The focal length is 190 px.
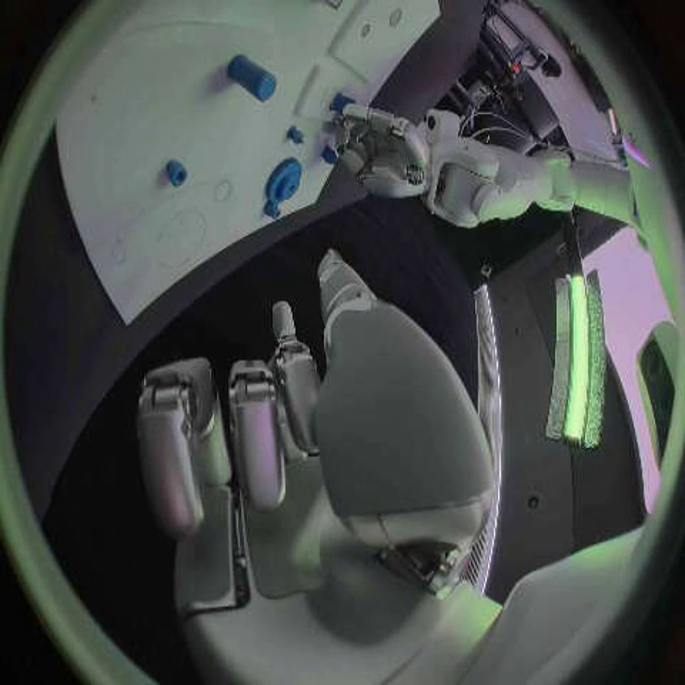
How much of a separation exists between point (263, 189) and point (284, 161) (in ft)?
0.138

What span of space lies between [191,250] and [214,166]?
9.2 cm

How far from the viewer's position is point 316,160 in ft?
0.881

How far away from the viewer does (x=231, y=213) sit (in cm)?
20.7

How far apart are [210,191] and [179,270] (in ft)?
0.299

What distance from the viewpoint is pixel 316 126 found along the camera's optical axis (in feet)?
0.652

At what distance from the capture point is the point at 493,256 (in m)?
2.050

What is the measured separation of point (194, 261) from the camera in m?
0.204

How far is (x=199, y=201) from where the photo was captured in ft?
0.487

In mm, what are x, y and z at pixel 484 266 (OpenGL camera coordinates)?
(2065, 855, -2156)

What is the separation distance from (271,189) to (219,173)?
92 mm

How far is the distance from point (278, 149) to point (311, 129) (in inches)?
2.16

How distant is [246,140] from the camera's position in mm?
140

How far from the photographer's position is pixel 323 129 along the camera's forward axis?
21.3cm

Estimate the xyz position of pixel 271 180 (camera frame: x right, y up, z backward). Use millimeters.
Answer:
(-89, 176, -217)

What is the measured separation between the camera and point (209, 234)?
7.73 inches

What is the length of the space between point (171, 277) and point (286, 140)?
19.6 centimetres

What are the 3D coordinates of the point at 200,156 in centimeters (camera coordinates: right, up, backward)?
(-12.0, 13.1, -11.3)
